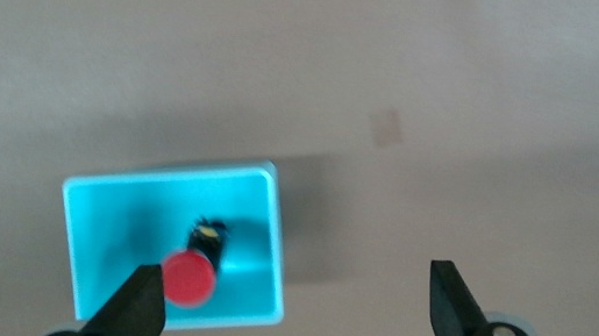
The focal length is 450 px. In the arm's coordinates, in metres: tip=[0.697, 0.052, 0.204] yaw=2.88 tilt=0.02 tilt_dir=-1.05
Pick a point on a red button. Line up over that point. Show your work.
Red button: pixel (191, 276)
Spot straight below the gripper: (320, 160)
Error right in the picture ≈ -0.083 m
Error up in the picture ≈ -0.060 m
Picture right, in the arm's axes = (cos(yaw), sin(yaw)) = (cos(2.88), sin(2.88)) = (-0.966, 0.259)
Picture up, in the arm's axes = (-sin(yaw), cos(yaw)) = (-0.259, -0.966)
Move = error right × picture right + error up × picture up = -0.083 × (-0.966, 0.259) + (-0.060) × (-0.259, -0.966) = (0.096, 0.036) m
New position = tip + move = (0.697, 0.052) + (0.096, 0.036) = (0.793, 0.088) m
Distance to move = √(0.096² + 0.036²) = 0.103 m
Lined up already (within 0.02 m)? 0.103 ≥ 0.02, so no
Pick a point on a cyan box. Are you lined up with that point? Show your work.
Cyan box: pixel (86, 204)
Spot straight below the gripper: (320, 160)
Error right in the picture ≈ -0.167 m
Error up in the picture ≈ -0.019 m
Picture right, in the arm's axes = (cos(yaw), sin(yaw)) = (cos(2.88), sin(2.88)) = (-0.966, 0.259)
Picture up, in the arm's axes = (-sin(yaw), cos(yaw)) = (-0.259, -0.966)
Move = error right × picture right + error up × picture up = -0.167 × (-0.966, 0.259) + (-0.019) × (-0.259, -0.966) = (0.166, -0.025) m
New position = tip + move = (0.697, 0.052) + (0.166, -0.025) = (0.863, 0.027) m
Distance to move = √(0.166² + (-0.025)²) = 0.168 m
Lined up (within 0.02 m)? 0.168 ≥ 0.02, so no
